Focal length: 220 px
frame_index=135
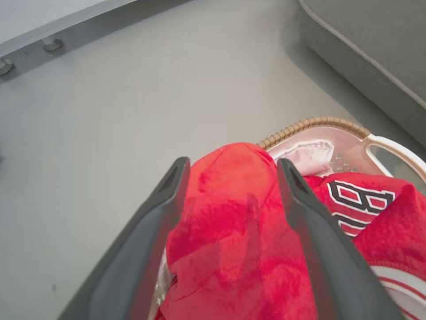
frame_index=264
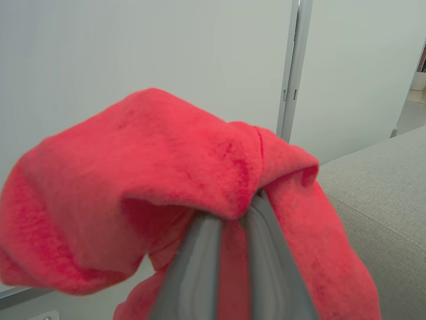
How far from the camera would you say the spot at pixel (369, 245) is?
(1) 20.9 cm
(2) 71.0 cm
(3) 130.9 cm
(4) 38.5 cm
(4) 38.5 cm
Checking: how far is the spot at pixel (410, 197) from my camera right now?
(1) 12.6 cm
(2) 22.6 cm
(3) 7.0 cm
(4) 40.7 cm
(4) 40.7 cm
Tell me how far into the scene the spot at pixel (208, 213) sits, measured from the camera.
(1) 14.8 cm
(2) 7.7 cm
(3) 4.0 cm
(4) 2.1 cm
(2) 7.7 cm
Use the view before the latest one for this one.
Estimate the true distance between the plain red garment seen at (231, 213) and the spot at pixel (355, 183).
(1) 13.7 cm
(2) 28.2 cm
(1) 13.7 cm
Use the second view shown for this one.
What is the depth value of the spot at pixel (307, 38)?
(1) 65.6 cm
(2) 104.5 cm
(1) 65.6 cm
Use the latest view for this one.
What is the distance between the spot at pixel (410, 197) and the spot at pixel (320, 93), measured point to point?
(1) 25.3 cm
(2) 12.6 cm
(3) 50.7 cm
(3) 50.7 cm
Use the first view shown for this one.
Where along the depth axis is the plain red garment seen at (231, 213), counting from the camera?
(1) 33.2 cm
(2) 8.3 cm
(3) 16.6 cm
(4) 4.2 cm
(3) 16.6 cm
